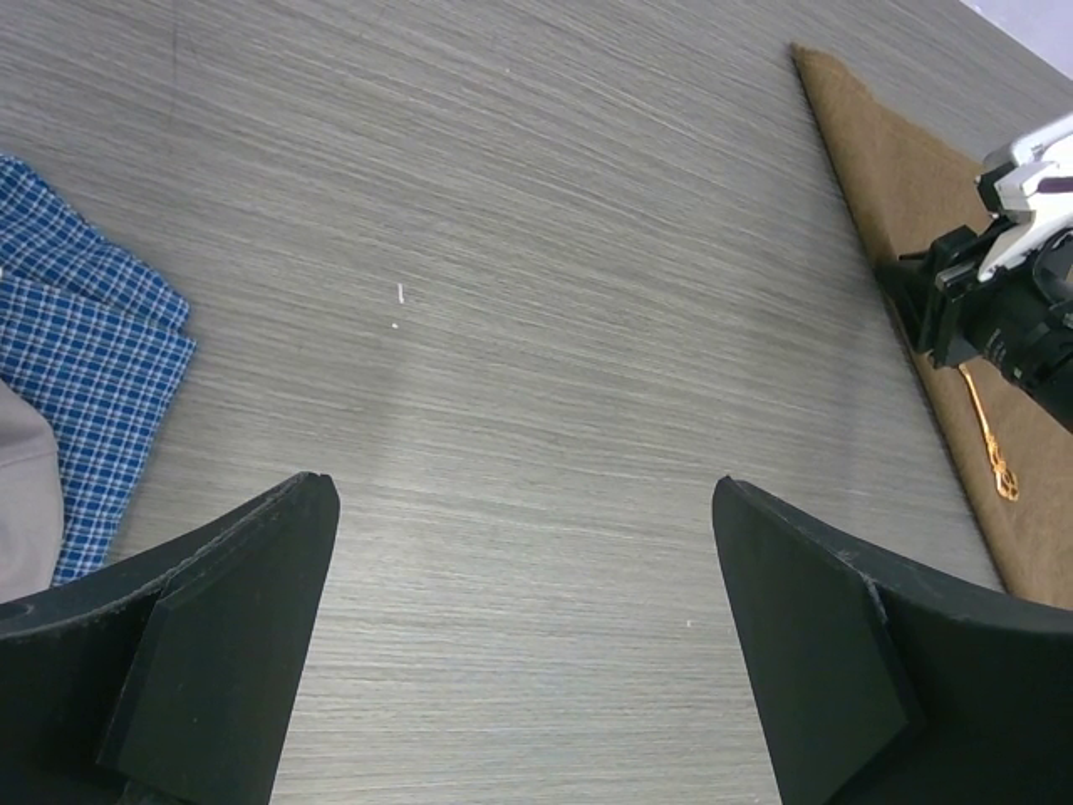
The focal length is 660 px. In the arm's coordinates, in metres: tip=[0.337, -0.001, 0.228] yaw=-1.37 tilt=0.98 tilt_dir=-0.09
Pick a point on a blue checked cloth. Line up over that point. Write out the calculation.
Blue checked cloth: at (94, 347)
Going straight down, the gripper lands at: (363, 457)
Offset right in the picture: about -0.118 m
Offset up in the picture: about 0.048 m
Picture right, in the arm's axes = (cos(yaw), sin(yaw)) = (cos(-1.37), sin(-1.37)) = (0.199, -0.980)
Picture up, in the arm's axes = (-sin(yaw), cos(yaw)) = (0.980, 0.199)
Move = offset right * picture right + offset up * picture up = -0.118 * (0.199, -0.980) + 0.048 * (0.980, 0.199) = (0.024, 0.125) m
Target = tip + move = (0.337, -0.001) + (0.024, 0.125) = (0.361, 0.124) m
Length of the move = sqrt(0.024^2 + 0.125^2) = 0.127 m
Already lined up (within 0.02 m)? 0.127 >= 0.02, so no
